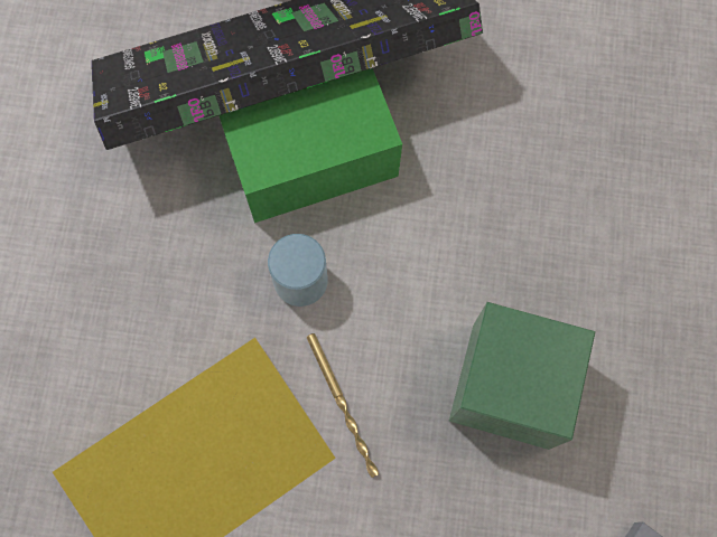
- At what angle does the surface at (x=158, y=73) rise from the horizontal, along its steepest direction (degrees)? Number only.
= 40
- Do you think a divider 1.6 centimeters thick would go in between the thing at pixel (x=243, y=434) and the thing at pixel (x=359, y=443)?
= No
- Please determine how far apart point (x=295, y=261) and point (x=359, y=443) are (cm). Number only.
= 8.3
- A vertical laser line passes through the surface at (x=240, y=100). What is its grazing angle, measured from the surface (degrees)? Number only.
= 39
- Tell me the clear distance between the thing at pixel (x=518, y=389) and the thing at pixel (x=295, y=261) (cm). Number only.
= 6.8
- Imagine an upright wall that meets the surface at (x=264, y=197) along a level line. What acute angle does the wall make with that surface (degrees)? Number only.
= 0
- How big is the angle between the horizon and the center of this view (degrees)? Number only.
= 74
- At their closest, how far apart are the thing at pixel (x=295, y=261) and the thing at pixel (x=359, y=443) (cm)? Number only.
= 1.3
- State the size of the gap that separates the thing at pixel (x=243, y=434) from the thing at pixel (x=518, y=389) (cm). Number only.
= 5.1
